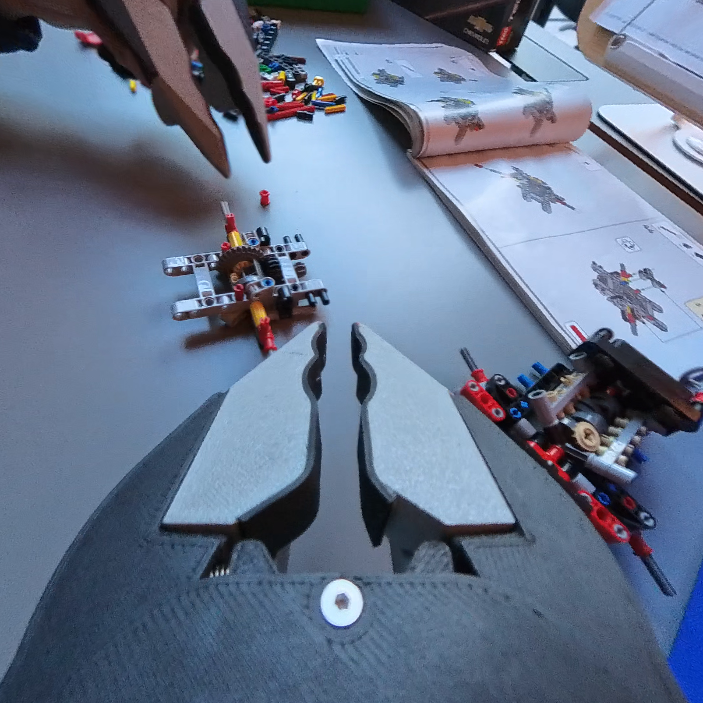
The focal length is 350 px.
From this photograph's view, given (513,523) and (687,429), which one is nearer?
(513,523)

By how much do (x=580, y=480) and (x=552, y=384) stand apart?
64 mm

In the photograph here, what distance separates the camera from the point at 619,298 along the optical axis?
261mm

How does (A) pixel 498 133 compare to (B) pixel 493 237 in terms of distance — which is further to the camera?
(A) pixel 498 133

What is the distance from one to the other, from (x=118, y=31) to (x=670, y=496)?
15.31 inches

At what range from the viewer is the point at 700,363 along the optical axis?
237 millimetres

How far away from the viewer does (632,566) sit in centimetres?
16.5

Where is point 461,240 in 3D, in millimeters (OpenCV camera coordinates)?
(84, -85, 278)

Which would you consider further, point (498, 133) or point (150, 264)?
point (498, 133)

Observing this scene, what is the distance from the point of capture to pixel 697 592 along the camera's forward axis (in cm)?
15.9

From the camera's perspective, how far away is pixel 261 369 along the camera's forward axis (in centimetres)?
10.5

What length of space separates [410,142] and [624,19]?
23.7 cm

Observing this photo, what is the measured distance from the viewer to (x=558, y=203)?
31.4 cm

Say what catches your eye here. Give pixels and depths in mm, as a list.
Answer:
- larger black-and-red brick assembly (593, 413): 170 mm
- bush (265, 197): 262 mm
- booklet (557, 222): 300 mm

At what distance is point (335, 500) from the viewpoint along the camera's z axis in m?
0.160

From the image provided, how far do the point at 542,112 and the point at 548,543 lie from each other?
0.405 meters

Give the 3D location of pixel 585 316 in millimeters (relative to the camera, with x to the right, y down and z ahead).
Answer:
(157, -23, 245)

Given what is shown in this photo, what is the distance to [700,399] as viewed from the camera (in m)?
0.165
